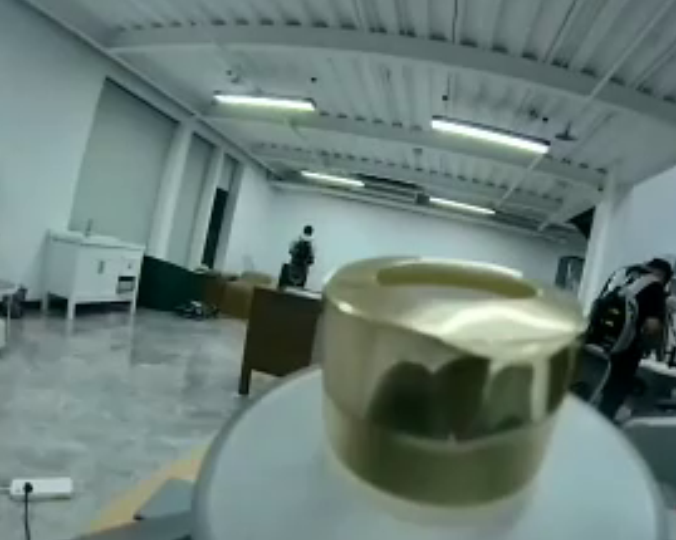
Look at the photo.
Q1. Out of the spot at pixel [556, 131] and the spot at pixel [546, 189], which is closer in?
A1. the spot at pixel [556, 131]

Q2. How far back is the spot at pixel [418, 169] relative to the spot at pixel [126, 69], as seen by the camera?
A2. about 3.8 ft

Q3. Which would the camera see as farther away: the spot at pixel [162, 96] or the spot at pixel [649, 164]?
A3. the spot at pixel [162, 96]

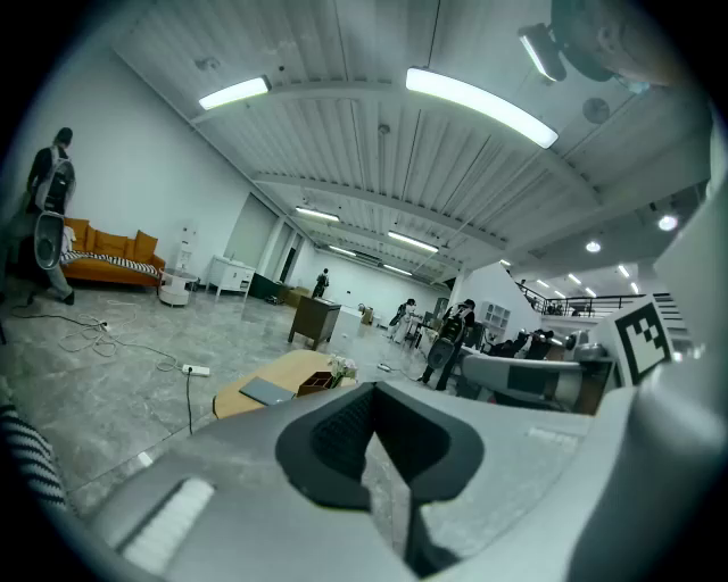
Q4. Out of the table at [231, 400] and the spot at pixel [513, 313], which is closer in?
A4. the table at [231, 400]

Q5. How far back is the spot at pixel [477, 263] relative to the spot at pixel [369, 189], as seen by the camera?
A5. about 3.1 ft

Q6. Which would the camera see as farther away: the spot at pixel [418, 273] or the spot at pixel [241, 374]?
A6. the spot at pixel [418, 273]

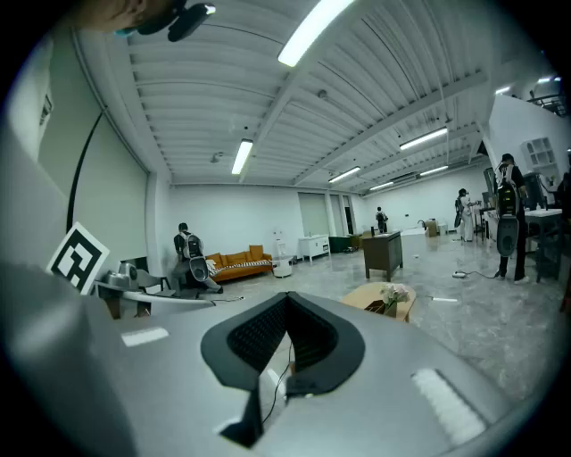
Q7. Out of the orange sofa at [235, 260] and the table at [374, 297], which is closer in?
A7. the table

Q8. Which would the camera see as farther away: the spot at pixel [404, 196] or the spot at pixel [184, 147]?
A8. the spot at pixel [404, 196]

